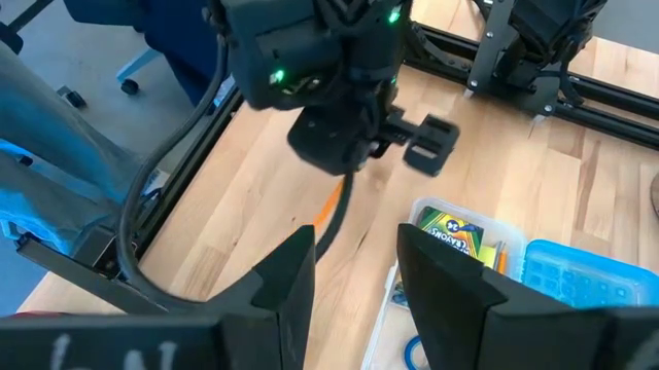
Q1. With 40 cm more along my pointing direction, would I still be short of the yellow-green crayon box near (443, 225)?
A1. No.

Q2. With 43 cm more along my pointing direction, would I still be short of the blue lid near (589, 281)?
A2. No.

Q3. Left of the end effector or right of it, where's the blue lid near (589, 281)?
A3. right

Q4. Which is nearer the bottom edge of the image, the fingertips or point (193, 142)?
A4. The fingertips.

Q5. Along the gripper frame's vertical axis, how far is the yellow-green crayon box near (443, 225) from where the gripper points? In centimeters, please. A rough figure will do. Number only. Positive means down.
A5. 12

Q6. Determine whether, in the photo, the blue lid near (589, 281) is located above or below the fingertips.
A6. Below.

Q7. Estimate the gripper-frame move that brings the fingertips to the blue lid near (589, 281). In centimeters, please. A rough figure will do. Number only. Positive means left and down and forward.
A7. -29, 18, 22

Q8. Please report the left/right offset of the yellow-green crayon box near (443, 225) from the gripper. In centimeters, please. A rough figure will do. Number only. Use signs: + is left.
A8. -12

